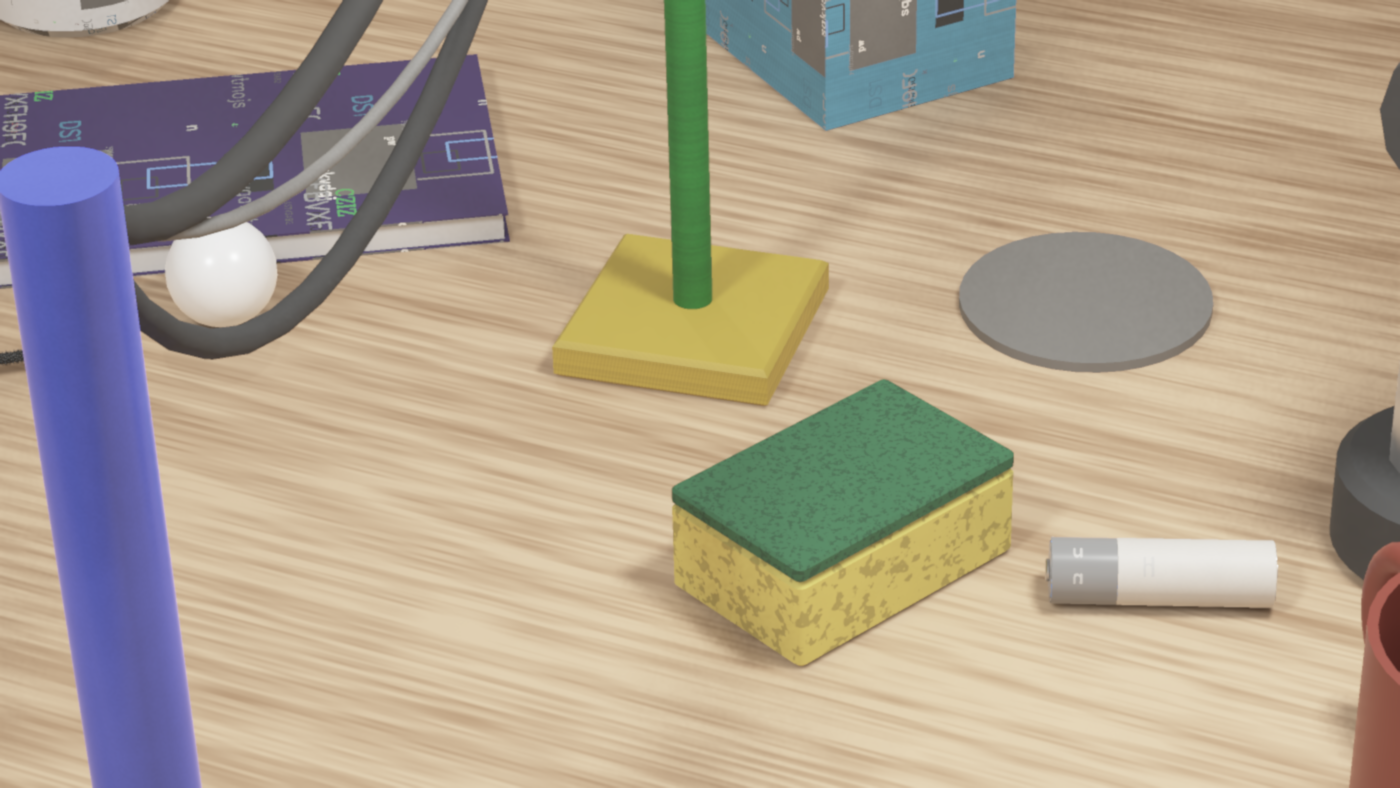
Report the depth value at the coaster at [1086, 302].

118.4 cm

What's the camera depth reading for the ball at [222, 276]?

116.5 cm

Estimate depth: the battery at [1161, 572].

102.5 cm

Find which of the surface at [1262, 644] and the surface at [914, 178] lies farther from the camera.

the surface at [914, 178]

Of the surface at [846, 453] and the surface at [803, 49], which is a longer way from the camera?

the surface at [803, 49]

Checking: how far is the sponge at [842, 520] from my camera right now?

101.4 cm

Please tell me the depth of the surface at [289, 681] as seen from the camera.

101.6 cm

